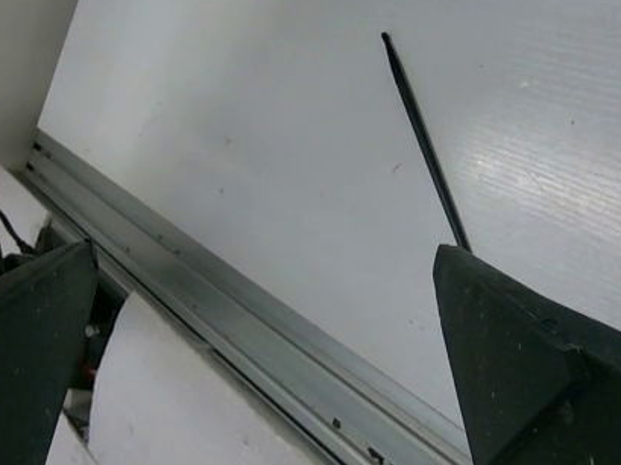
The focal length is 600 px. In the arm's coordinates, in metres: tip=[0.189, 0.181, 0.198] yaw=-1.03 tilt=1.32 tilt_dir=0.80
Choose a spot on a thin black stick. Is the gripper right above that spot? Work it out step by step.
Thin black stick: at (404, 90)
Spot straight below the gripper: (558, 316)
Error right in the image ≈ -0.068 m
Error up in the image ≈ 0.136 m
Image right, in the arm's axes = (cos(yaw), sin(yaw)) = (cos(-1.03), sin(-1.03)) = (0.515, -0.857)
Image up, in the arm's axes = (-sin(yaw), cos(yaw)) = (0.857, 0.515)
Move = error right * image right + error up * image up = -0.068 * (0.515, -0.857) + 0.136 * (0.857, 0.515) = (0.082, 0.128) m
Goal = tip + move = (0.189, 0.181) + (0.082, 0.128) = (0.271, 0.309) m
Distance to move = sqrt(0.082^2 + 0.128^2) = 0.152 m
Lined up (within 0.02 m)? 0.152 >= 0.02, so no
